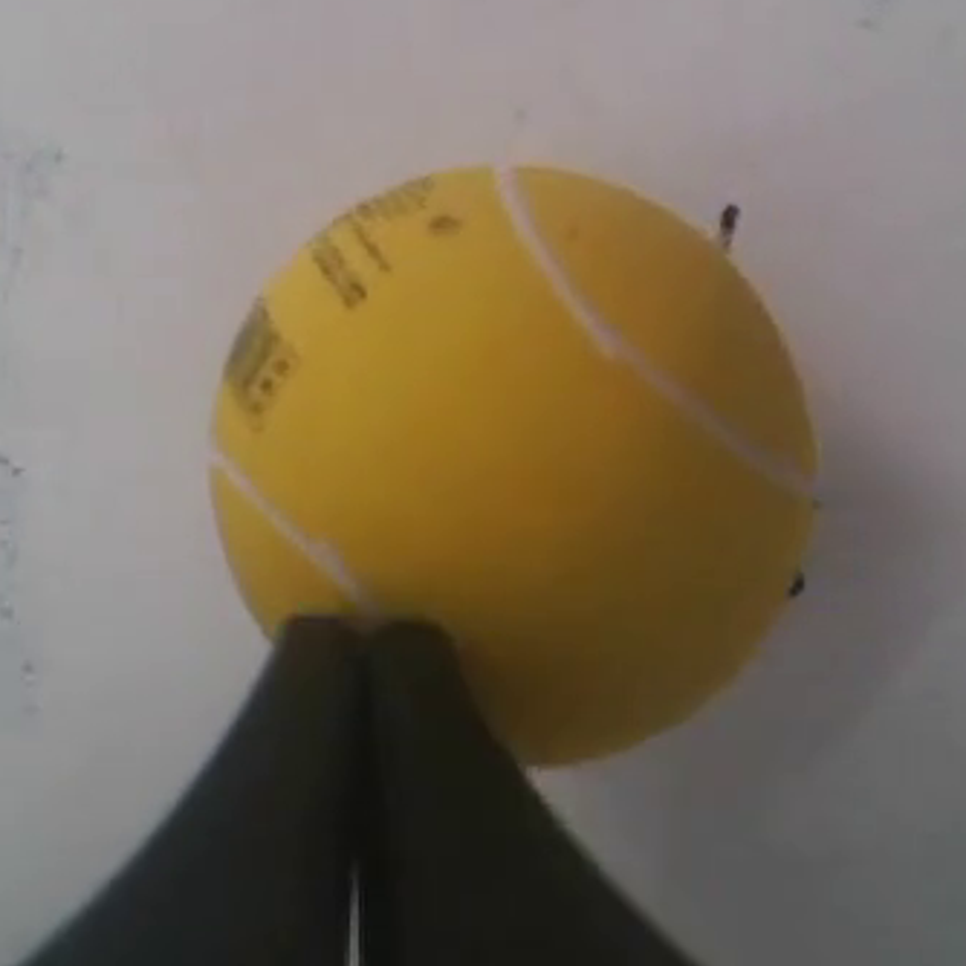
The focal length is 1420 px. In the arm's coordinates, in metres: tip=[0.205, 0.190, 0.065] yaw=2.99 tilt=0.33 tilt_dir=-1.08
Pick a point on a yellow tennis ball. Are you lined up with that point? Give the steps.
Yellow tennis ball: at (513, 417)
Going straight down, the gripper lands at: (447, 565)
Offset right in the image: about 0.012 m
Offset up in the image: about 0.027 m
Image right, in the arm's axes = (cos(yaw), sin(yaw)) = (cos(2.99), sin(2.99)) = (-0.989, 0.151)
Image up, in the arm's axes = (-sin(yaw), cos(yaw)) = (-0.151, -0.989)
Move = offset right * image right + offset up * image up = 0.012 * (-0.989, 0.151) + 0.027 * (-0.151, -0.989) = (-0.016, -0.025) m
Goal = tip + move = (0.205, 0.190) + (-0.016, -0.025) = (0.189, 0.165) m
Length of the move = sqrt((-0.016)^2 + (-0.025)^2) = 0.030 m
Lined up (within 0.02 m)? 0.030 >= 0.02, so no
